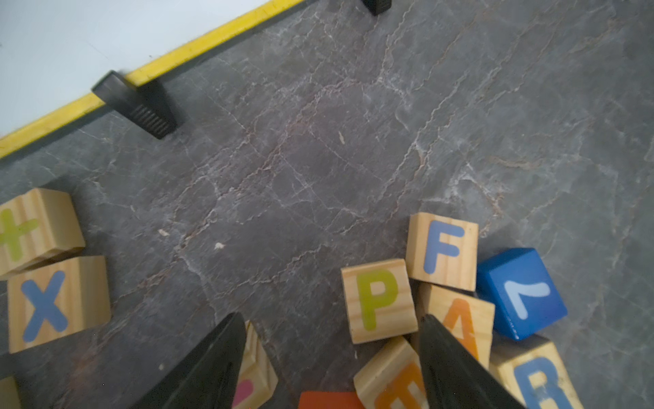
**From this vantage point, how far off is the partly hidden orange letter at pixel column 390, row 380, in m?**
0.098

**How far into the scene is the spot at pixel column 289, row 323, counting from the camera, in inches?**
4.4

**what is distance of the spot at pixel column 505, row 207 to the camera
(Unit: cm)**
12.8

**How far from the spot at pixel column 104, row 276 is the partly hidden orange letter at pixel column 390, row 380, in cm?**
14.2

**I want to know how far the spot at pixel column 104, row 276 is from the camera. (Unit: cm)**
11.1

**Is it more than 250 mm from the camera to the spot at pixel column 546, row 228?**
no

